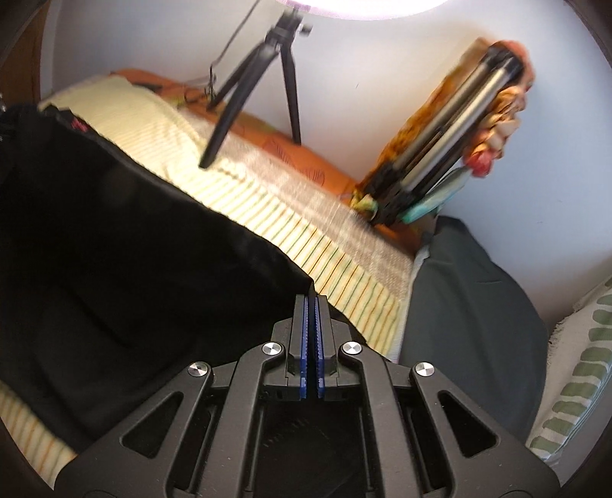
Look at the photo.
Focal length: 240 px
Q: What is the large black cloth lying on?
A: The large black cloth is lying on a pale yellow striped sheet.
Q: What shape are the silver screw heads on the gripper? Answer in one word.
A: Round
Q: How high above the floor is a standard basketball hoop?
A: 10 feet (about 3.05 metres)
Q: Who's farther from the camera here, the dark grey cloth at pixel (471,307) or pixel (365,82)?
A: pixel (365,82)
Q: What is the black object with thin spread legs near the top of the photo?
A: It is a small tripod.
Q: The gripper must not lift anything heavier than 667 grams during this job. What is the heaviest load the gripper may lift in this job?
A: The heaviest load it may lift is 667 grams.
